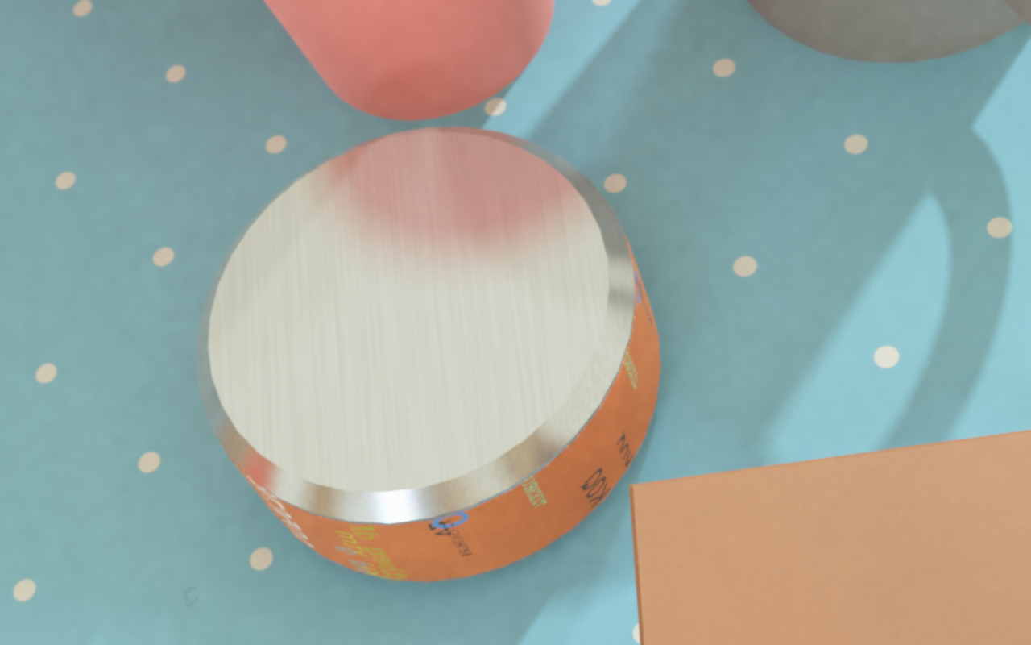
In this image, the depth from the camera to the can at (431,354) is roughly 0.373 m.
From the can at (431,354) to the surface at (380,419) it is 0.015 m.
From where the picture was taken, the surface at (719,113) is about 0.428 m away.
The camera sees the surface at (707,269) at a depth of 0.409 m.
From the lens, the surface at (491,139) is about 0.394 m away.
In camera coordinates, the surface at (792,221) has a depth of 0.410 m.
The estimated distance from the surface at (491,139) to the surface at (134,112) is 0.110 m.
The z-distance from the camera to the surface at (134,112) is 0.466 m.
